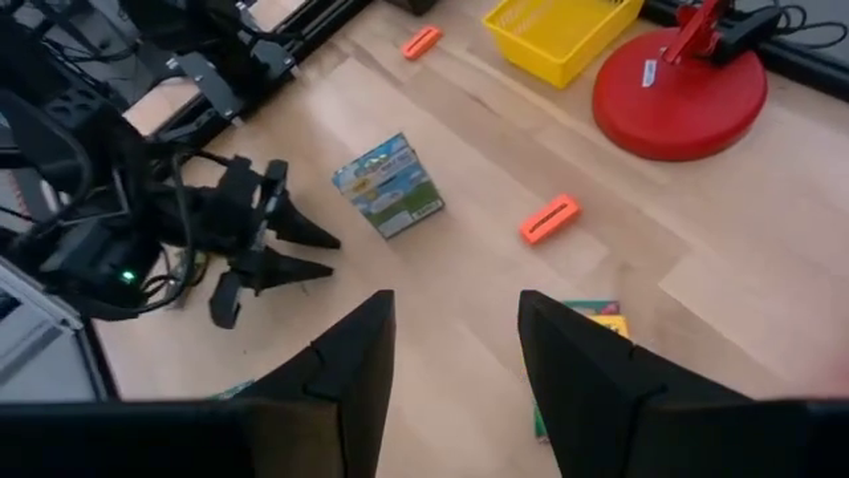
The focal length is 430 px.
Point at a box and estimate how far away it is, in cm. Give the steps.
Pixel: (385, 183)
Opposite edges: (358, 208), (424, 168)
Apparent size = √((424 − 358)² + (208 − 168)²) = 77 px
Real size ≈ 7.1 cm
Depth = focal length × real size / apparent size = 430 × 7.1 / 77 = 39.6 cm
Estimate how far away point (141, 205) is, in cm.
36.7
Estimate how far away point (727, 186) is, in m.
0.382
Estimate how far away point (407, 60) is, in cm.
55.9
